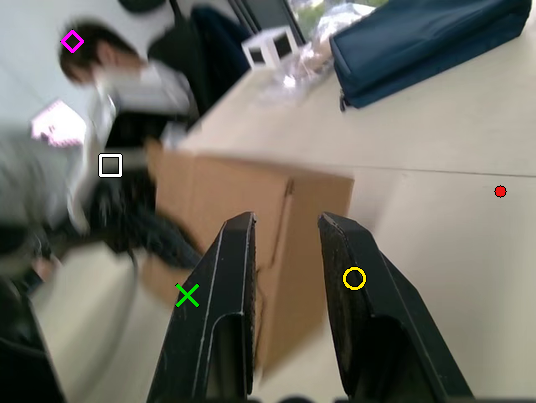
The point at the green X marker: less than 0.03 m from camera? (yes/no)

No.

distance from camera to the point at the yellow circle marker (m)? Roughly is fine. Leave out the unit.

0.07

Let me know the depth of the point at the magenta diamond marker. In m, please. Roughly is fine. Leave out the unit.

1.06

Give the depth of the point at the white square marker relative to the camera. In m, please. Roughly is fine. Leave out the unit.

0.19

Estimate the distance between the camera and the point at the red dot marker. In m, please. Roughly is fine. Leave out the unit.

0.25

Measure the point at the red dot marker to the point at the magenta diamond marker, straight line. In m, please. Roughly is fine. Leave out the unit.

1.27

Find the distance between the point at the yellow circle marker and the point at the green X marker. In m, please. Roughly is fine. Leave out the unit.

0.03

